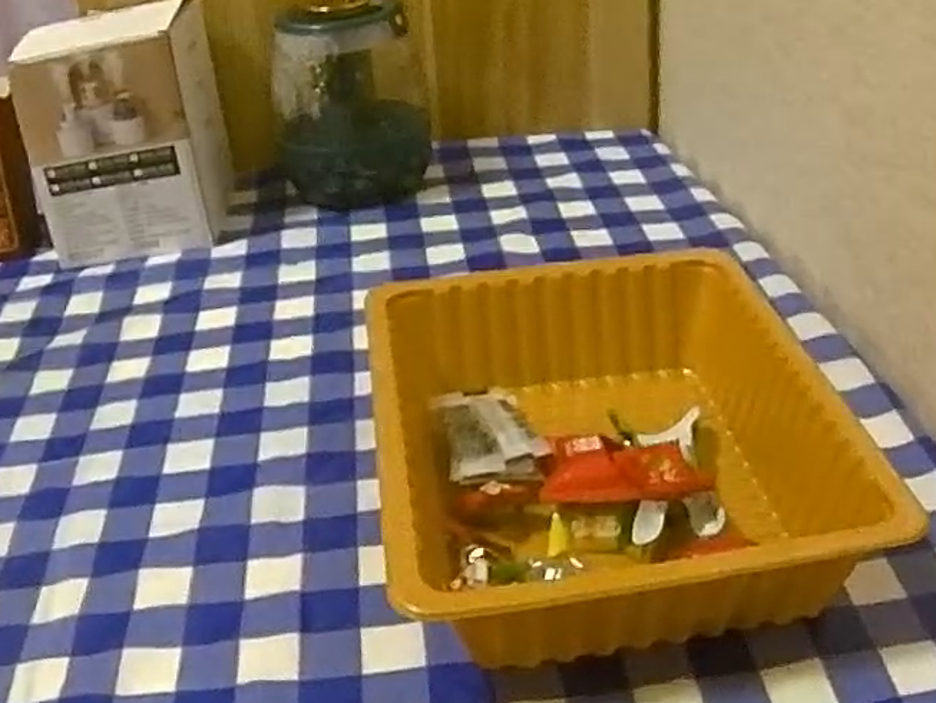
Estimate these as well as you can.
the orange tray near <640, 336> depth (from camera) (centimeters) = 62
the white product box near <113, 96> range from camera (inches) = 30
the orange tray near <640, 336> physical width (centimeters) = 22
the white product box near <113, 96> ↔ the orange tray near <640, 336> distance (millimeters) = 440
